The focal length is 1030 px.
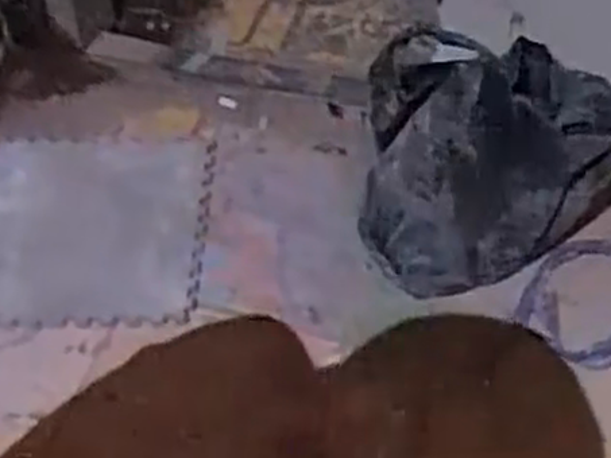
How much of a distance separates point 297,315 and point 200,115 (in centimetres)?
36.1

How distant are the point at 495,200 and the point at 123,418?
19.23 inches

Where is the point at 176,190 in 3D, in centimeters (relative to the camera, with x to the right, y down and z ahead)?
(-16.8, -5.2, 137.7)

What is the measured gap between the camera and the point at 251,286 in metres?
1.299

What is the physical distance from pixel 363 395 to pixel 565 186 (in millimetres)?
338

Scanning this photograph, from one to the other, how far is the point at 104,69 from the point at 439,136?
24.00 inches

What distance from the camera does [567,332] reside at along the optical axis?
120.6 centimetres

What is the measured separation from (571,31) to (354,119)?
0.321m

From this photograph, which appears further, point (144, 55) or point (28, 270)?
point (144, 55)

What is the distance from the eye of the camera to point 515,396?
3.900ft

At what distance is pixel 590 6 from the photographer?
1.169 m

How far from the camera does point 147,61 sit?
1.486 metres

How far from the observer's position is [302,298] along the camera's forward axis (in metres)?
1.289

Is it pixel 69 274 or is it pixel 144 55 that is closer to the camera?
pixel 69 274

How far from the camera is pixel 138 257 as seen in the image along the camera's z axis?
4.322 ft

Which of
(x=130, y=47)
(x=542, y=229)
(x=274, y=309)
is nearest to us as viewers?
(x=542, y=229)

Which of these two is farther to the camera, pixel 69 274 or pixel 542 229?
pixel 69 274

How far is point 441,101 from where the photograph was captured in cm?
106.3

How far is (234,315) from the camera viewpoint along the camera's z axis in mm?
1277

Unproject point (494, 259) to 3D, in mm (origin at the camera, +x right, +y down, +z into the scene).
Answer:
(225, 36, 1213)

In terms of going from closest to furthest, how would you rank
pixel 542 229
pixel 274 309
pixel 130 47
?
pixel 542 229, pixel 274 309, pixel 130 47

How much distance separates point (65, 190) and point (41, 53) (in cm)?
23.1

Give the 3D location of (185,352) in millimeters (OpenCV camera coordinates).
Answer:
(-139, 144, 1251)
